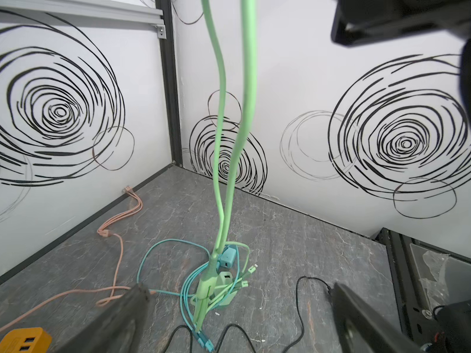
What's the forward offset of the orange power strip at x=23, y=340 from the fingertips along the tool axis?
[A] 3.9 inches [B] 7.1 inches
A
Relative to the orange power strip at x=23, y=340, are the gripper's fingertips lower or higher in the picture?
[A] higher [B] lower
A
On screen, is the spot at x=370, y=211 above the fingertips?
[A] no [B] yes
B
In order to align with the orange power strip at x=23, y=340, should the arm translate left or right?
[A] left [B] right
A
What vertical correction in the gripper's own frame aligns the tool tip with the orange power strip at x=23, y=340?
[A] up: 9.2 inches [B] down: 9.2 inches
B
